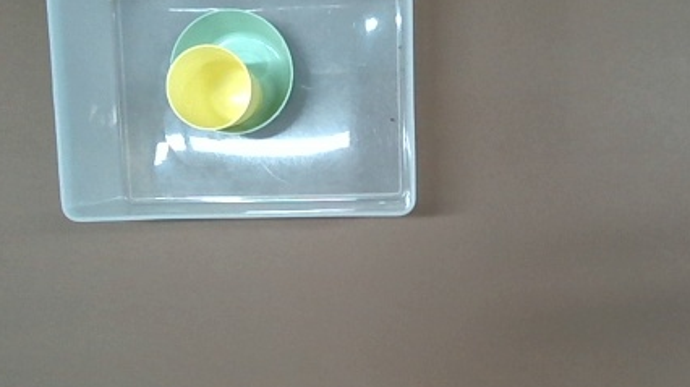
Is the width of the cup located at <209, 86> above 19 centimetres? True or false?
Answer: False.
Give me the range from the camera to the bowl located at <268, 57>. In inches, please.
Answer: 25.4 inches.
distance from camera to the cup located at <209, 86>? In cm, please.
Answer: 57.3 centimetres.
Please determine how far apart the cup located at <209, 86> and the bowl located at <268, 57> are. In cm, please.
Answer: 9.4 centimetres.
